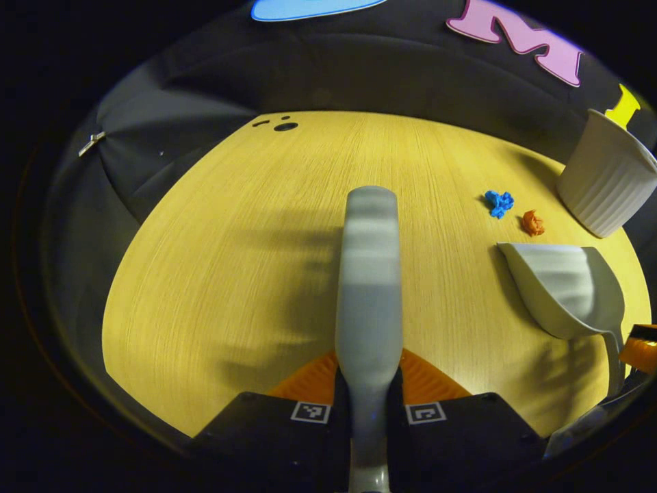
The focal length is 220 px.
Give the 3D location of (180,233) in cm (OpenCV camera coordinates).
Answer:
(-20.3, -2.1, 24.8)

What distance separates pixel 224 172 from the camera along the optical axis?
320 mm

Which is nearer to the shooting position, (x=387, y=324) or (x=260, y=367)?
(x=387, y=324)

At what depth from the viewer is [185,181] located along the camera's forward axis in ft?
1.06

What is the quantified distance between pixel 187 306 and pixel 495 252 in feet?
1.13

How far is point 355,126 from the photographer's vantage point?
395 millimetres

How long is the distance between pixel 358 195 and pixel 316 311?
4.42 inches

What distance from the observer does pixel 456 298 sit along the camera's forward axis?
0.569ft

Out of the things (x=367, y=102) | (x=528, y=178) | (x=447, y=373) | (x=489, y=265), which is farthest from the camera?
(x=367, y=102)

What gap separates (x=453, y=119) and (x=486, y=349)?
0.56 meters

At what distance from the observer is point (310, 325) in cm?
17.3

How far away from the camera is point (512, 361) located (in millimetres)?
123

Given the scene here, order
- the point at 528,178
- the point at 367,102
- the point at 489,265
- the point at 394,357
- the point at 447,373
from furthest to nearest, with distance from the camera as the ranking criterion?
1. the point at 367,102
2. the point at 528,178
3. the point at 489,265
4. the point at 447,373
5. the point at 394,357

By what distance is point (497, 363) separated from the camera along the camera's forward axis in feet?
0.41

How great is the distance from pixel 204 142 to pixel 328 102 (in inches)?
13.74

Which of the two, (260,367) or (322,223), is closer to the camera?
(260,367)

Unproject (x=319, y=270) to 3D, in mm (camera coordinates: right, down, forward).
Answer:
(-8, 26, 203)

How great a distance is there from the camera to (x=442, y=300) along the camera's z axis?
17.4 centimetres

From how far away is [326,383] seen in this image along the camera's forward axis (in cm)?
9.1

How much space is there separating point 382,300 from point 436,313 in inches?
3.74

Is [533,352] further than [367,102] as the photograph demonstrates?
No

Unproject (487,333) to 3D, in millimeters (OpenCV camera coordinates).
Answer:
(143, 93, 147)

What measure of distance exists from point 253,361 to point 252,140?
439mm
